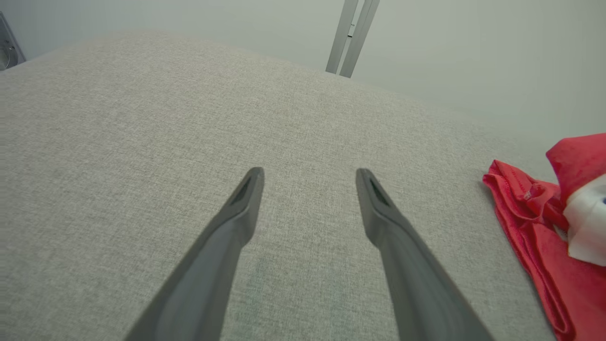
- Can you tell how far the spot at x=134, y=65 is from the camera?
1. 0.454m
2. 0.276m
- 2
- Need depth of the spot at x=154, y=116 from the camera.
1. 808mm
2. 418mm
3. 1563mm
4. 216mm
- 4
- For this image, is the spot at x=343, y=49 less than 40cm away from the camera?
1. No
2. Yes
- 1
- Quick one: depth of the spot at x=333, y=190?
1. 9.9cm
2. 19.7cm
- 2
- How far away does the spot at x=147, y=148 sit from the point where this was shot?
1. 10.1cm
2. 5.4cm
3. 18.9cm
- 3
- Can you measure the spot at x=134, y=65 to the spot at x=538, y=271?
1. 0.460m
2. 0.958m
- 1
